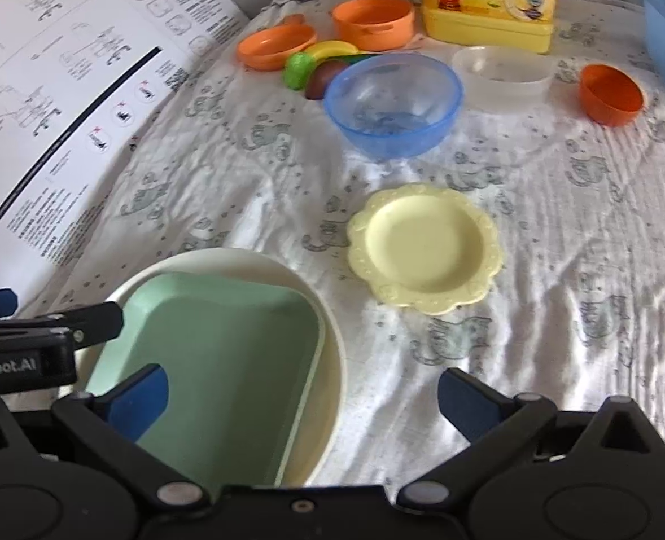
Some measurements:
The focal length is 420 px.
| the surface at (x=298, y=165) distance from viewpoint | 330 mm |
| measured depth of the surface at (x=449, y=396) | 119 mm |
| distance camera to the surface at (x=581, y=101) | 312 mm |
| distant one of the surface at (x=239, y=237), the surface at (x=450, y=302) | The surface at (x=239, y=237) |
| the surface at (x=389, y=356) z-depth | 229 mm |
